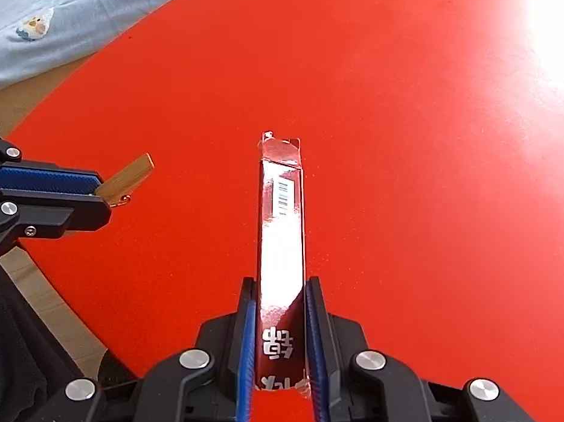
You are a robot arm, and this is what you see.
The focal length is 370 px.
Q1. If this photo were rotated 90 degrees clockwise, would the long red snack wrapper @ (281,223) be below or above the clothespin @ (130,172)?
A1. Below.

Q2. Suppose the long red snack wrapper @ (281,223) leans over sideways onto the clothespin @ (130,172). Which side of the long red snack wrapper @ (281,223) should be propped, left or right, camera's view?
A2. Left.

